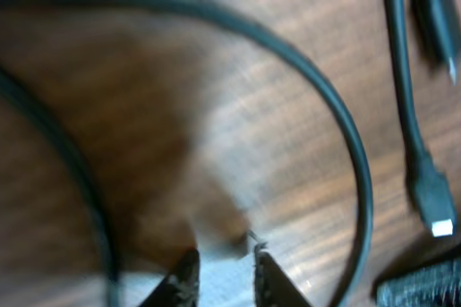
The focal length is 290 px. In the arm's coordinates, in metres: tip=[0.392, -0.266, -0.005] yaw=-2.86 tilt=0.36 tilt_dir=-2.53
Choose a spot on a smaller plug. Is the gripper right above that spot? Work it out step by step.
Smaller plug: at (429, 189)
Going straight down, the gripper lands at: (222, 256)
Gap right in the image ≈ 0.085 m
Gap up in the image ≈ 0.015 m
Image right, in the arm's axes = (cos(yaw), sin(yaw)) = (cos(-2.86), sin(-2.86)) = (-0.961, -0.278)
Image up, in the arm's axes = (-sin(yaw), cos(yaw)) = (0.278, -0.961)
Move = gap right × image right + gap up × image up = 0.085 × (-0.961, -0.278) + 0.015 × (0.278, -0.961) = (-0.078, -0.038) m
Target = tip + move = (0.392, -0.266) + (-0.078, -0.038) = (0.314, -0.304) m
Length of the move = √((-0.078)² + (-0.038)²) = 0.087 m
Lined up (within 0.02 m)? 0.087 ≥ 0.02, so no
